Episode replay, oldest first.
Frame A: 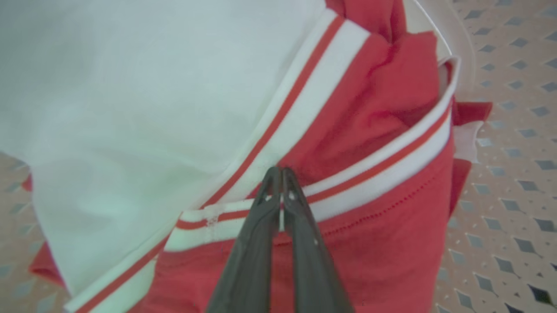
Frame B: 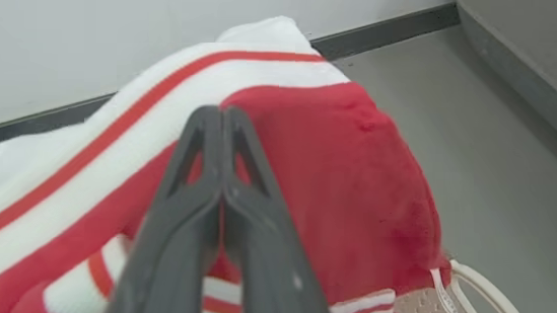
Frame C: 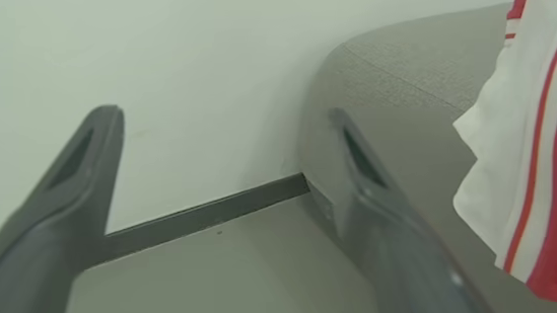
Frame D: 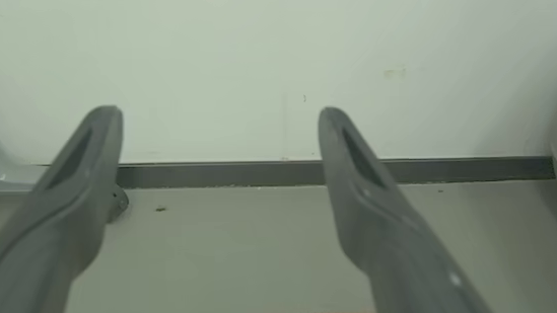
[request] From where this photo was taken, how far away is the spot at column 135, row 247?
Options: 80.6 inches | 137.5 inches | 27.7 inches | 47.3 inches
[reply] 27.7 inches
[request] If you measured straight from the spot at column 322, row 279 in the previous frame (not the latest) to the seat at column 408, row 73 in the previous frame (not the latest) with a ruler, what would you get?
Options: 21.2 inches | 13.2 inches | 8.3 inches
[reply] 13.2 inches
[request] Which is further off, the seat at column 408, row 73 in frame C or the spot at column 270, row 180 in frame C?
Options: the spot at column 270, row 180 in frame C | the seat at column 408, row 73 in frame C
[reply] the spot at column 270, row 180 in frame C
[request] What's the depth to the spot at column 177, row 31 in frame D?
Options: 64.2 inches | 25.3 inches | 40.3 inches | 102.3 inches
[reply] 25.3 inches
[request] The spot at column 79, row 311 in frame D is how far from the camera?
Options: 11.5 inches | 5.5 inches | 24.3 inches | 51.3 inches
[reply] 24.3 inches
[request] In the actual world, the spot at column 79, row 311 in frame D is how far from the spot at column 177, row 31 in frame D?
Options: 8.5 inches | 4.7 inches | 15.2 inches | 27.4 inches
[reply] 15.2 inches
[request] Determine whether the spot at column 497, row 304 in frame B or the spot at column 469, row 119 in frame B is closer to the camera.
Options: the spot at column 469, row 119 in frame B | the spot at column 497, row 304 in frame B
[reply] the spot at column 497, row 304 in frame B
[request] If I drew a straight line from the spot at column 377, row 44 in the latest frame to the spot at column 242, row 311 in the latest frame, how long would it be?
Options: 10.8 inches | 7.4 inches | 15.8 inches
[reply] 15.8 inches
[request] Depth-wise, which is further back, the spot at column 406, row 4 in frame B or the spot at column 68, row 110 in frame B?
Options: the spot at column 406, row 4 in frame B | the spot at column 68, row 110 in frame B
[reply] the spot at column 406, row 4 in frame B
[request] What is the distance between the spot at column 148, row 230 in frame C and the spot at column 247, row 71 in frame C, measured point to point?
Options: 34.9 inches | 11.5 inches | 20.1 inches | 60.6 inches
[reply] 11.5 inches
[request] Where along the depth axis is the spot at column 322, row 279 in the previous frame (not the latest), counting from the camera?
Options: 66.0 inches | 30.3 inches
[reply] 30.3 inches
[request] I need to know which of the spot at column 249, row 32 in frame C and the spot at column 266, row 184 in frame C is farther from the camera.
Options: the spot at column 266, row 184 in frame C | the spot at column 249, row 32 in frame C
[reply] the spot at column 266, row 184 in frame C
